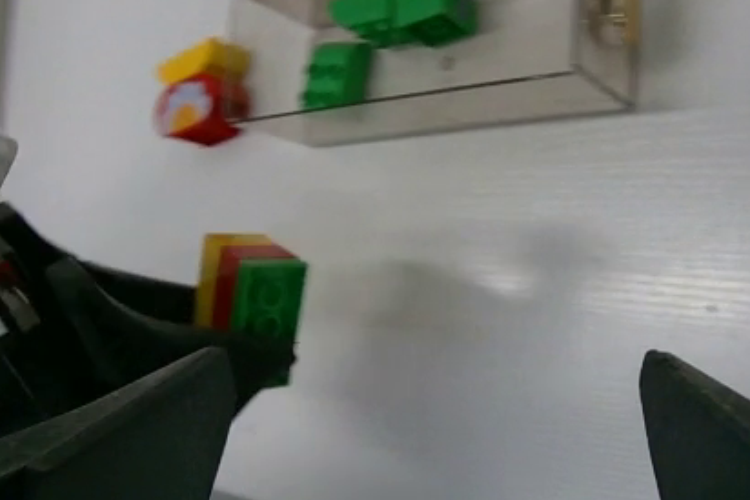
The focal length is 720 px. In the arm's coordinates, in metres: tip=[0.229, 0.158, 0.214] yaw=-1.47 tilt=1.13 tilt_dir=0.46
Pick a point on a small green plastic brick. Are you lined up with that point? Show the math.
Small green plastic brick: pixel (435, 17)
Going straight down, the gripper lands at: (727, 371)
Gap right in the picture ~ -0.126 m
Gap up in the picture ~ 0.182 m
Picture right, in the arm's axes = (cos(yaw), sin(yaw)) = (cos(-1.47), sin(-1.47)) = (0.101, -0.995)
Picture up, in the arm's axes = (-sin(yaw), cos(yaw)) = (0.995, 0.101)
Move = gap right * picture right + gap up * picture up = -0.126 * (0.101, -0.995) + 0.182 * (0.995, 0.101) = (0.168, 0.144) m
Goal = tip + move = (0.229, 0.158) + (0.168, 0.144) = (0.397, 0.302) m
Length of the move = sqrt(0.168**2 + 0.144**2) = 0.221 m
Lined up (within 0.02 m)? 0.221 >= 0.02, so no
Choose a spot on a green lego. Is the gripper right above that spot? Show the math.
Green lego: pixel (339, 64)
Going straight down, the gripper lands at: (727, 371)
Gap right in the picture ~ -0.199 m
Gap up in the picture ~ 0.176 m
Picture right, in the arm's axes = (cos(yaw), sin(yaw)) = (cos(-1.47), sin(-1.47)) = (0.101, -0.995)
Picture up, in the arm's axes = (-sin(yaw), cos(yaw)) = (0.995, 0.101)
Move = gap right * picture right + gap up * picture up = -0.199 * (0.101, -0.995) + 0.176 * (0.995, 0.101) = (0.155, 0.216) m
Goal = tip + move = (0.229, 0.158) + (0.155, 0.216) = (0.384, 0.374) m
Length of the move = sqrt(0.155**2 + 0.216**2) = 0.266 m
Lined up (within 0.02 m)? 0.266 >= 0.02, so no
